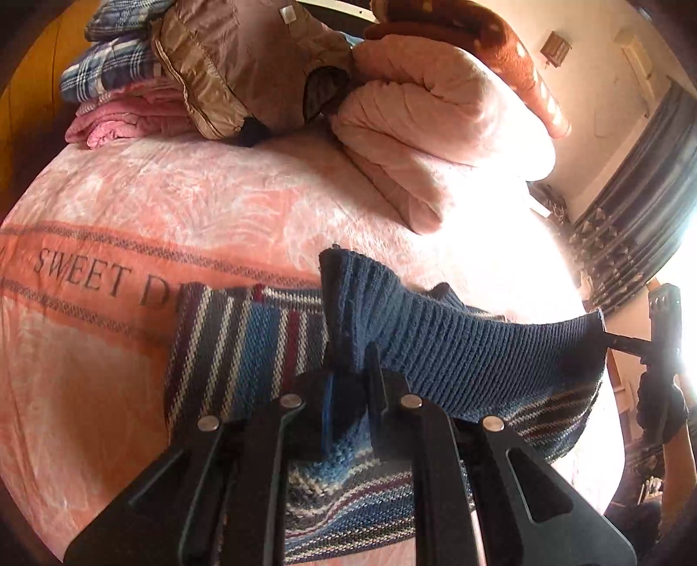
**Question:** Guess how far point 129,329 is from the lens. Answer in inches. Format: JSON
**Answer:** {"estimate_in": 8.1}

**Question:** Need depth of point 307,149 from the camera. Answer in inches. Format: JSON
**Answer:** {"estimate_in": 20.7}

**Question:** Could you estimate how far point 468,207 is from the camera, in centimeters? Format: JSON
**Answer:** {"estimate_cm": 46.6}

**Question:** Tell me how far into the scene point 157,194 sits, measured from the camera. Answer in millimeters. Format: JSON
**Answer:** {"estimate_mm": 310}

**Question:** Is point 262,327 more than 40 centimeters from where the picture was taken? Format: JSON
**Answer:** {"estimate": false}

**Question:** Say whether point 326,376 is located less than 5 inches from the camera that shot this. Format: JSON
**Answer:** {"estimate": true}

